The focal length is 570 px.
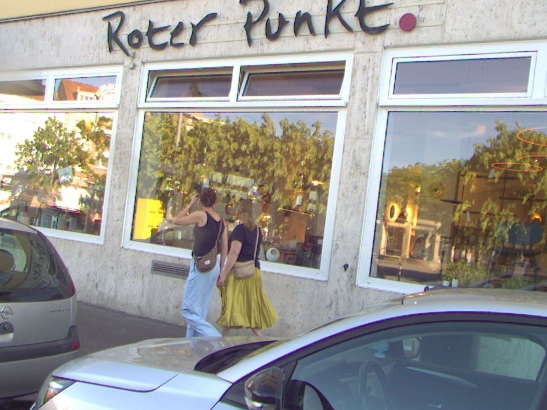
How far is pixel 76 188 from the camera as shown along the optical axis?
9503 mm

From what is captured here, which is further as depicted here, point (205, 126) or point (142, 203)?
point (205, 126)

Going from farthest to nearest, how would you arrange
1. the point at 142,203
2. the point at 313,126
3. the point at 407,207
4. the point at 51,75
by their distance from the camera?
the point at 407,207, the point at 313,126, the point at 51,75, the point at 142,203

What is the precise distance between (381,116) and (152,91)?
138 inches

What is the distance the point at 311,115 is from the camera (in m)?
7.27

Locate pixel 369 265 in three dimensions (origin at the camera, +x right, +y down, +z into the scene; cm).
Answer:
(108, 66, 642)

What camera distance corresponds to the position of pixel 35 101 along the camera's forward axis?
36.0 feet

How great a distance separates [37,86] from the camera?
1117 centimetres

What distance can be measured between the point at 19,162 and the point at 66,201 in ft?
7.70

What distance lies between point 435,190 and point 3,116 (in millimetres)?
8335

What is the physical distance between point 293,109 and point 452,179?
214 inches

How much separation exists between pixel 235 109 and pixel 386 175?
215 cm

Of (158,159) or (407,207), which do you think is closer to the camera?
(158,159)

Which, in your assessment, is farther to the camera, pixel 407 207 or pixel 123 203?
pixel 407 207

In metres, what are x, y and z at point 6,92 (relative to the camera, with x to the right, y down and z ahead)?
(-4.86, -1.96, 10.36)

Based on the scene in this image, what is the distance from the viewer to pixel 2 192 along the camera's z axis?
999 cm

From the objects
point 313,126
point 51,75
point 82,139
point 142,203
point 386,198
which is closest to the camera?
point 386,198

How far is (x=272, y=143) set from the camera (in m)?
17.2

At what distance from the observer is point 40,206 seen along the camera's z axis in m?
9.54

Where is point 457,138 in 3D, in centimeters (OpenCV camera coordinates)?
(361, -125, 1139)

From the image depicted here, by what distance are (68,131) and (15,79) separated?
6.63 feet

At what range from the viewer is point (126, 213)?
821 cm

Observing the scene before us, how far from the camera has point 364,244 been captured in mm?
6444
